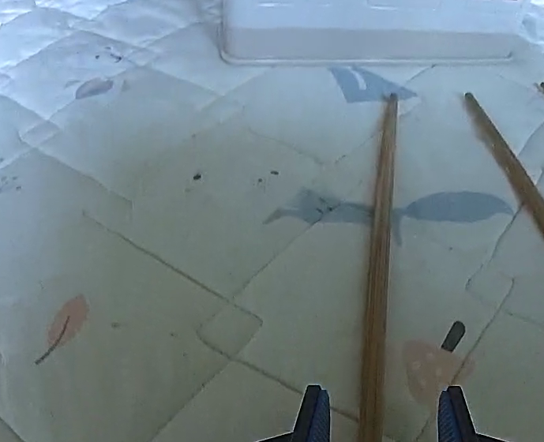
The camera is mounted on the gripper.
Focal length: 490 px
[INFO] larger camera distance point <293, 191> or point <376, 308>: point <293, 191>
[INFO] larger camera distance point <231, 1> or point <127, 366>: point <231, 1>
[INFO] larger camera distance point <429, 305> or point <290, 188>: point <290, 188>
